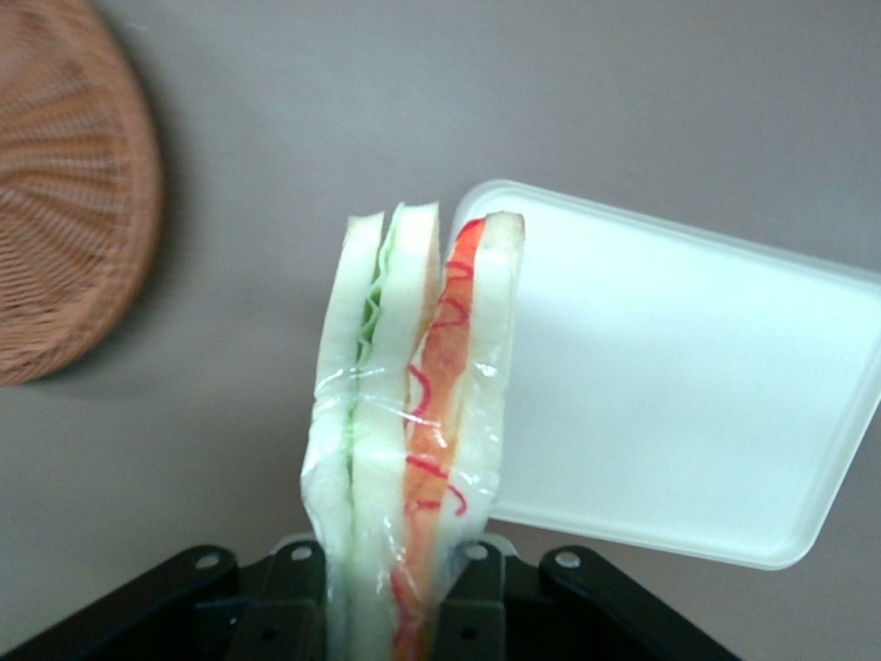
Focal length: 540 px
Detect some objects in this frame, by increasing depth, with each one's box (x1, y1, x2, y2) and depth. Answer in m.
1. brown wicker basket: [0, 0, 160, 386]; 0.360 m
2. white plastic tray: [454, 180, 881, 569]; 0.437 m

